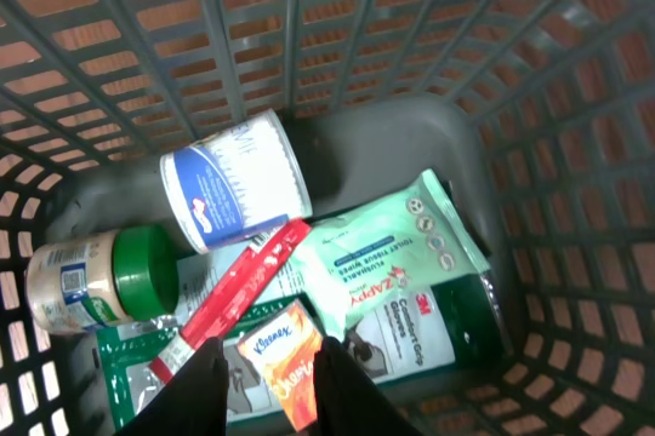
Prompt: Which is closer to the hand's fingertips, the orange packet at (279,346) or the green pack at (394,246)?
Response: the orange packet

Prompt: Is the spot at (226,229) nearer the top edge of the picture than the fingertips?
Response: yes

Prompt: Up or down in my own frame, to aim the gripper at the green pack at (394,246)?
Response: down

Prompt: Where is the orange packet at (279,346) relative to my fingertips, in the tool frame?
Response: right: 0.7 cm; down: 12.4 cm; forward: 13.1 cm

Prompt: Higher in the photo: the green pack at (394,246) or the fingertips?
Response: the green pack at (394,246)

